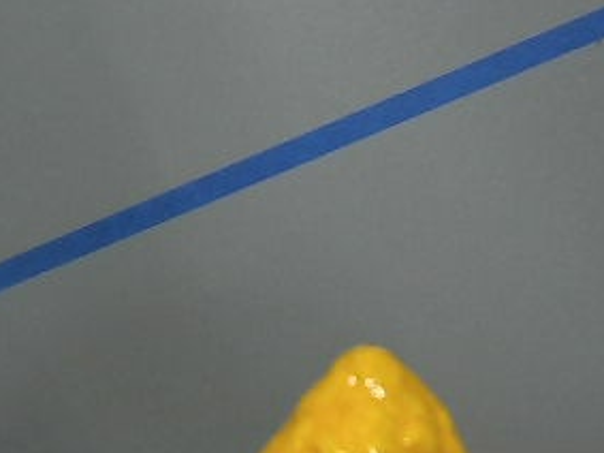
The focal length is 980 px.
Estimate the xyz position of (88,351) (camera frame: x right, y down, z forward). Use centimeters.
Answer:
(-8.0, 4.7, 36.6)

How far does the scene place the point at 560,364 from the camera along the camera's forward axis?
35.9cm

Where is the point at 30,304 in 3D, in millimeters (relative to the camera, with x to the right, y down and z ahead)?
(-101, 29, 366)

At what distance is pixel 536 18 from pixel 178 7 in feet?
0.42

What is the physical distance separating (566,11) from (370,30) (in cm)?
6.9

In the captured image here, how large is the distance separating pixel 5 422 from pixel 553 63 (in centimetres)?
24.1

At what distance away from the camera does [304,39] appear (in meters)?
0.36

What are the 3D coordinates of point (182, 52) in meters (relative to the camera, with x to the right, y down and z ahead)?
(-0.044, -0.064, 0.358)

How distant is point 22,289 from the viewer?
0.36m

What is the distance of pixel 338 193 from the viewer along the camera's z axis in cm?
35.9

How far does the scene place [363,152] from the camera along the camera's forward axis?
357 mm

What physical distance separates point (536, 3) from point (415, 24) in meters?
0.04

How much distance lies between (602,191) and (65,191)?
0.20 meters

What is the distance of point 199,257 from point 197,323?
25 millimetres

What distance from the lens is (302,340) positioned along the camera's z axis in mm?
362

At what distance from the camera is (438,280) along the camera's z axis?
359 mm

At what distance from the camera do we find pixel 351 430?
0.460 ft

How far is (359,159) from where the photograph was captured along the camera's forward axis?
1.173 feet
